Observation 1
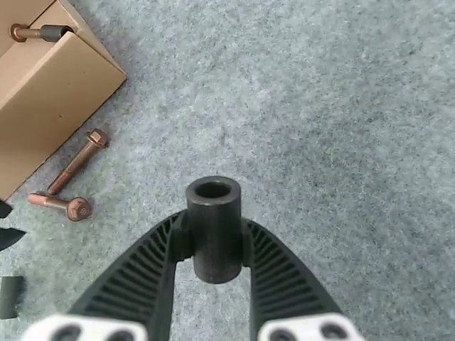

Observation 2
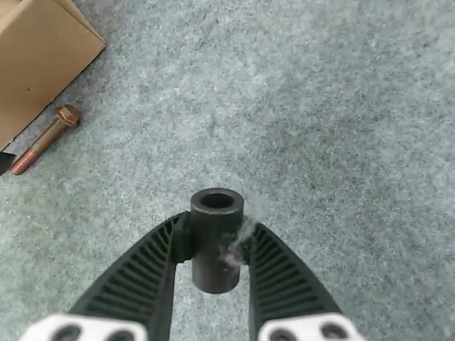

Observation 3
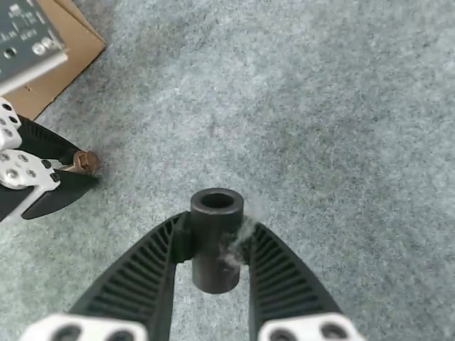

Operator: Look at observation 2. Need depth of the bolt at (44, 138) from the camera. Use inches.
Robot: 9.9 inches
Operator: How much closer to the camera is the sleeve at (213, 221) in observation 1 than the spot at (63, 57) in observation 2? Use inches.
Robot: 5.4 inches
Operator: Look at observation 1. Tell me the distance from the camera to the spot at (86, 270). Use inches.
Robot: 10.3 inches
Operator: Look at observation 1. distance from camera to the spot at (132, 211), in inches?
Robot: 10.3 inches
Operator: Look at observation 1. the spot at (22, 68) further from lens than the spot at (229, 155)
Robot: yes
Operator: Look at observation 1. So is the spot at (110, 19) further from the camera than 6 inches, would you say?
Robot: yes
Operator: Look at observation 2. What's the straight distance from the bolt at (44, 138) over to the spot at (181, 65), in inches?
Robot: 4.8 inches
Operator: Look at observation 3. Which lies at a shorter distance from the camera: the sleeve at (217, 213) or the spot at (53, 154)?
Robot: the sleeve at (217, 213)
